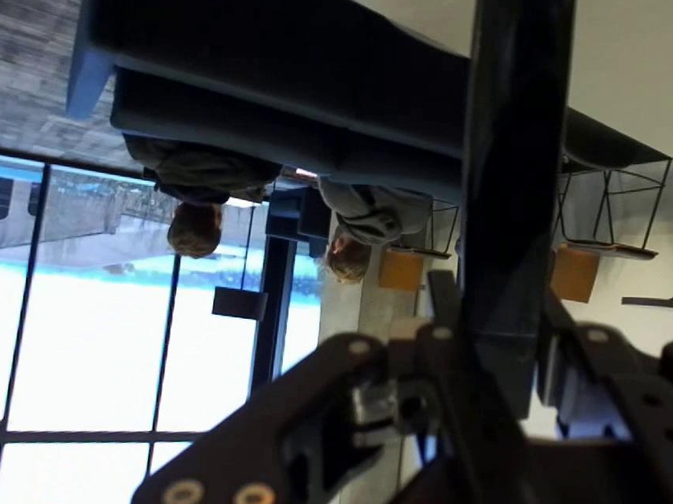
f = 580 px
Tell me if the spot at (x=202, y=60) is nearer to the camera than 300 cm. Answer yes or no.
yes

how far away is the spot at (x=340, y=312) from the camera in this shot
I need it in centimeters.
532.7

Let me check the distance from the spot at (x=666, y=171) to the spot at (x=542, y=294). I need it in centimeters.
404.3

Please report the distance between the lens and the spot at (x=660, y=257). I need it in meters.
3.538

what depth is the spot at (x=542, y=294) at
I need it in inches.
5.4

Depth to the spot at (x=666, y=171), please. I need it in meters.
3.562

